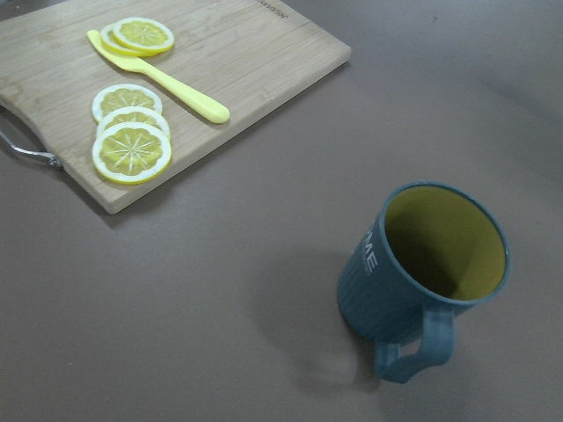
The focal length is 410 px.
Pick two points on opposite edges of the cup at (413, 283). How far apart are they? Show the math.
Actual size ≈ 11.7 cm
Endpoints: (372, 339), (476, 201)
Apparent size = √((476 − 372)² + (339 − 201)²) = 173 px
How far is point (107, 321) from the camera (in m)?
0.272
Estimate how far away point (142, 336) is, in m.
0.271
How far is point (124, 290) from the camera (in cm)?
28.5
